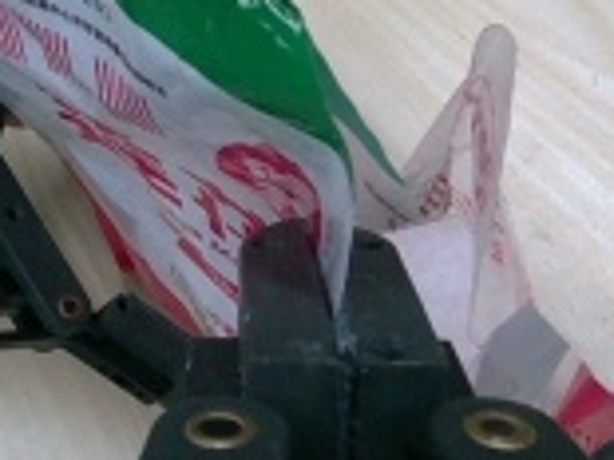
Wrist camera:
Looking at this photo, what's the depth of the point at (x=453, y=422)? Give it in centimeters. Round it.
7 cm

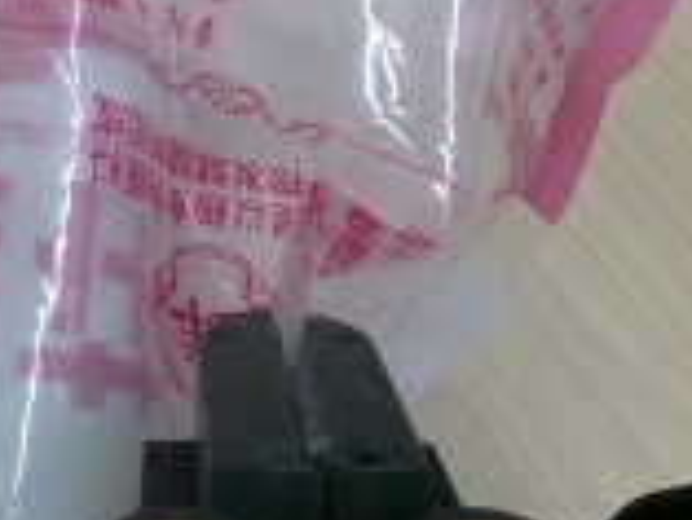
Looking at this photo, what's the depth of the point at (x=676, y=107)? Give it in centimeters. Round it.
30 cm

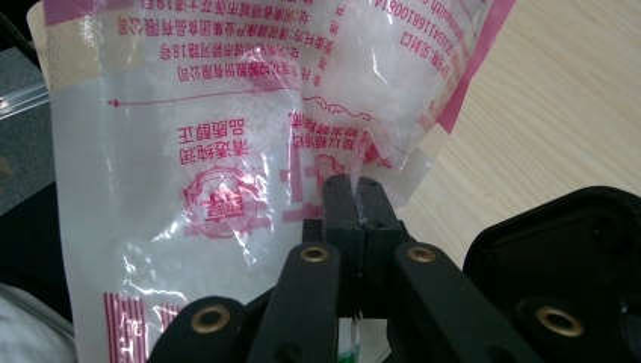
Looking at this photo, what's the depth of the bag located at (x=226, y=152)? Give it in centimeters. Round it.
13 cm

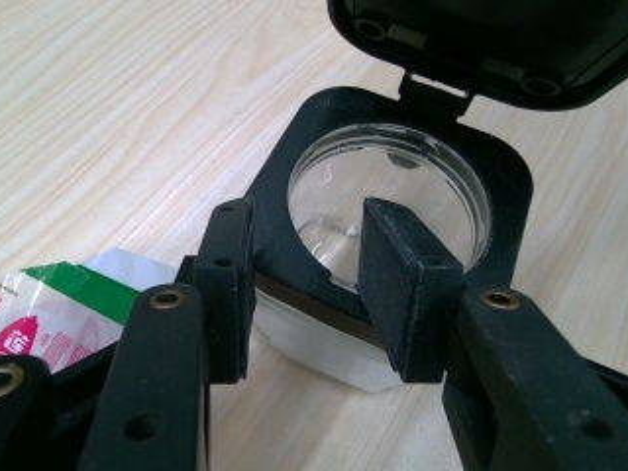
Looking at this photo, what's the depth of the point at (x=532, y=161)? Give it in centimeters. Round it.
24 cm

